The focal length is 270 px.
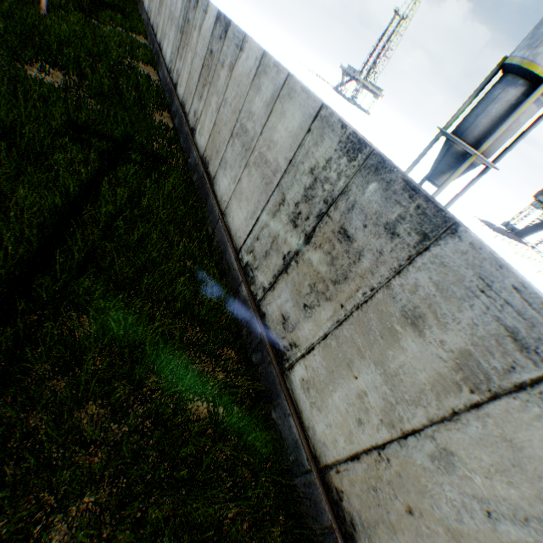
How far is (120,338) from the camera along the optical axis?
3.66 meters

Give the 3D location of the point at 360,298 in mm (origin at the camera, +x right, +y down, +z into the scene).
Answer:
(980, 295, 3000)

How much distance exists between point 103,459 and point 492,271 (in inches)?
162

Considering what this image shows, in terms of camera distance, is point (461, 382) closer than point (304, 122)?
Yes

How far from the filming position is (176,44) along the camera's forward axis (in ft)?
34.7

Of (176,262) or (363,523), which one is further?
(176,262)

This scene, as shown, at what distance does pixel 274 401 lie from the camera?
4.05m

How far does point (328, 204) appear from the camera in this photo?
348 cm

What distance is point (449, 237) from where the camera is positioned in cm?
231

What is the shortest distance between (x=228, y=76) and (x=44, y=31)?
8793 millimetres

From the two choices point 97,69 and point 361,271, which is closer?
point 361,271

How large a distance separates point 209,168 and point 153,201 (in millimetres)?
1835

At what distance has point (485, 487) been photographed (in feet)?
6.58

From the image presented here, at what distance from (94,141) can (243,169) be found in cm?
373

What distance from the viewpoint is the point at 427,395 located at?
93.5 inches

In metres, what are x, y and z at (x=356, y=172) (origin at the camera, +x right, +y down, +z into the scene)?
(0.99, -1.15, 3.15)

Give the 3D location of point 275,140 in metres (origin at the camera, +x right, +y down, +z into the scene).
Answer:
(0.06, -2.20, 4.57)

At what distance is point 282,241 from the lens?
13.8 feet

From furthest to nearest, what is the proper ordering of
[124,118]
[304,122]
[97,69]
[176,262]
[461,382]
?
1. [97,69]
2. [124,118]
3. [176,262]
4. [304,122]
5. [461,382]

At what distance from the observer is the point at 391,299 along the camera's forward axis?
270 cm

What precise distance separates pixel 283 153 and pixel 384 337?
315 cm

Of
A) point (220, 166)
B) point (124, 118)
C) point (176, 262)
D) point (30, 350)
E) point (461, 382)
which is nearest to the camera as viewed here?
point (461, 382)

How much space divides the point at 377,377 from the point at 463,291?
1188mm
